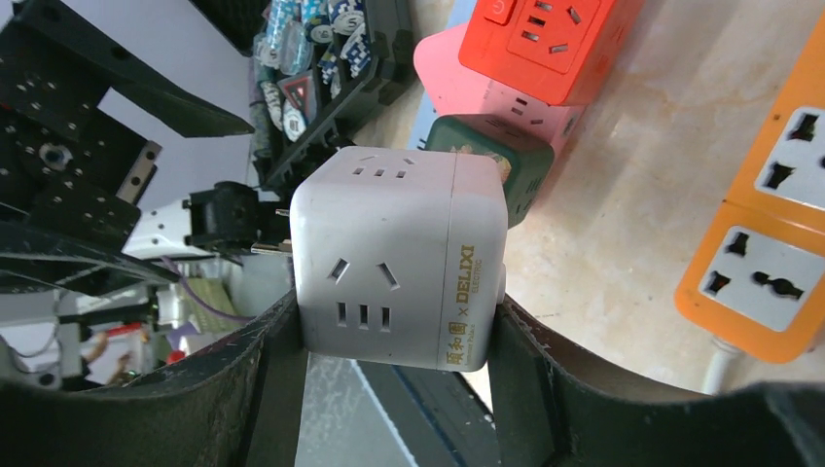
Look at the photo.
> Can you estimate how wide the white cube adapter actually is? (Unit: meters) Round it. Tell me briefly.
0.06 metres
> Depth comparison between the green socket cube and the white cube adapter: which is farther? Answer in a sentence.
The more distant is the green socket cube.
